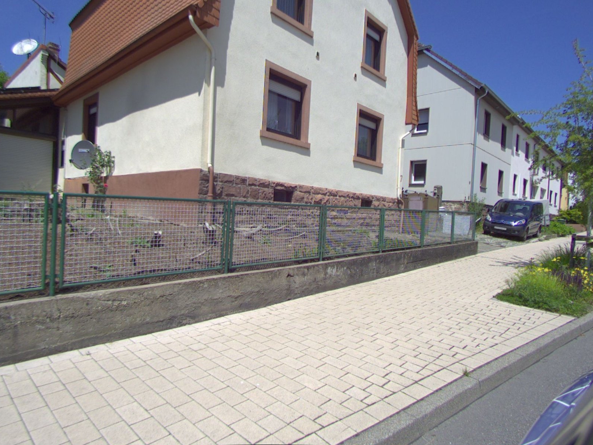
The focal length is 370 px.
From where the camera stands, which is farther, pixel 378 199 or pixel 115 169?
pixel 378 199

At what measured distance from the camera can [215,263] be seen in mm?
4819

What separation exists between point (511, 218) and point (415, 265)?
12486 mm

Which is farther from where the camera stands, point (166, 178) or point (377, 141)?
point (377, 141)

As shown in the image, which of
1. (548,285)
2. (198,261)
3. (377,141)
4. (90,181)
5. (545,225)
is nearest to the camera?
(198,261)

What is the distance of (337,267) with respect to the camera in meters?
6.31

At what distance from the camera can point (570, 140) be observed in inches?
377

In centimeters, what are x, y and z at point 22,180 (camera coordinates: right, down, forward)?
(-1014, -150, 1291)

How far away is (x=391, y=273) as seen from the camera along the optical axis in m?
7.78

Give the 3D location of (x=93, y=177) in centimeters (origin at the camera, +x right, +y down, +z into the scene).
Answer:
(-563, -120, 980)

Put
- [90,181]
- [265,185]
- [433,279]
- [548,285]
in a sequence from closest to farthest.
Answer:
[548,285], [433,279], [265,185], [90,181]

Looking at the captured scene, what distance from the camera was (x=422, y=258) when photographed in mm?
8839

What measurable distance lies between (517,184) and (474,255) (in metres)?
20.1

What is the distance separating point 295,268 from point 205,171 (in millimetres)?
3034

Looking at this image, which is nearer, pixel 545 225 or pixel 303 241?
pixel 303 241

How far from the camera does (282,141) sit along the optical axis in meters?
8.99

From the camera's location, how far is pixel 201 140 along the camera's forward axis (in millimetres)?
7270

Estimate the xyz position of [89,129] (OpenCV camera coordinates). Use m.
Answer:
(-7.04, -3.04, 11.98)

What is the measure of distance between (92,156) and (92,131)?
8.56ft

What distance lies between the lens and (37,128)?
15390 millimetres

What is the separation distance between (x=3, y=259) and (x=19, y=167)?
11928 millimetres

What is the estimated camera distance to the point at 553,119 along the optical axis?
8698mm

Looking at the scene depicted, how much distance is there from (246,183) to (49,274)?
5.05m
